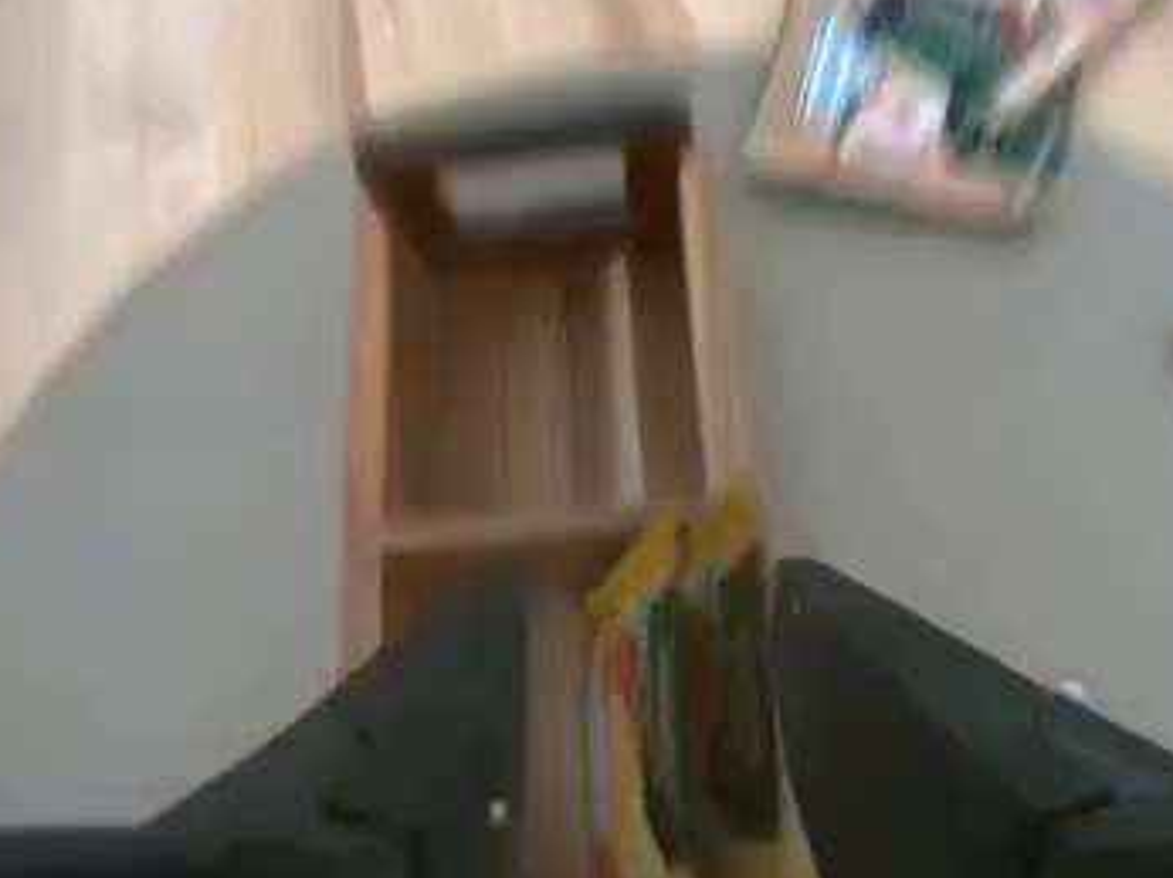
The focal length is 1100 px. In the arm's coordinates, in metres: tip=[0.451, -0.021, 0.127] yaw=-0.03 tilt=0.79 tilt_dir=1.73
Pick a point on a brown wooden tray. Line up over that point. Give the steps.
Brown wooden tray: at (547, 405)
Where the gripper would land: (707, 714)
Error right in the picture ≈ -0.036 m
Error up in the picture ≈ 0.079 m
Picture right, in the arm's axes = (cos(yaw), sin(yaw)) = (cos(-0.03), sin(-0.03)) = (1.000, -0.030)
Picture up, in the arm's axes = (-sin(yaw), cos(yaw)) = (0.030, 1.000)
Move = error right · picture right + error up · picture up = -0.036 · (1.000, -0.030) + 0.079 · (0.030, 1.000) = (-0.034, 0.080) m
Goal = tip + move = (0.451, -0.021) + (-0.034, 0.080) = (0.417, 0.059) m
Length of the move = √((-0.034)² + 0.080²) = 0.087 m
Lined up already (within 0.02 m)? 0.087 ≥ 0.02, so no
